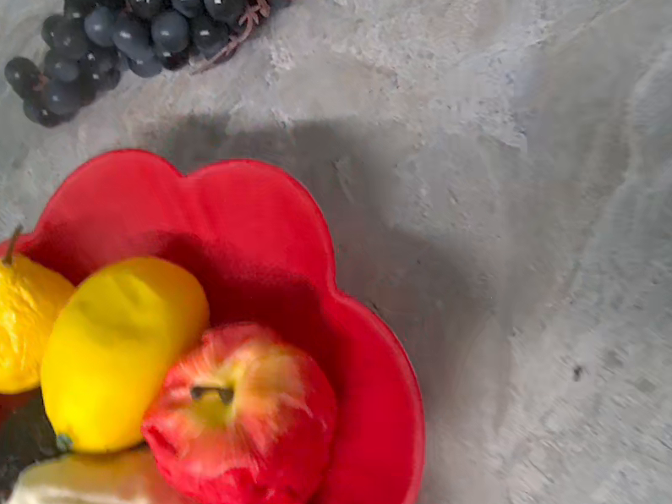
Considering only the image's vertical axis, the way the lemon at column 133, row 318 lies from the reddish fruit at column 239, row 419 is up.
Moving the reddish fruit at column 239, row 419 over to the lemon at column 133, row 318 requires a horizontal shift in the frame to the left.
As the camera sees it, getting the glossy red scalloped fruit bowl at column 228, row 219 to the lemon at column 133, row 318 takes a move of 3.3 cm to the left, 3.8 cm down and 2.9 cm back.
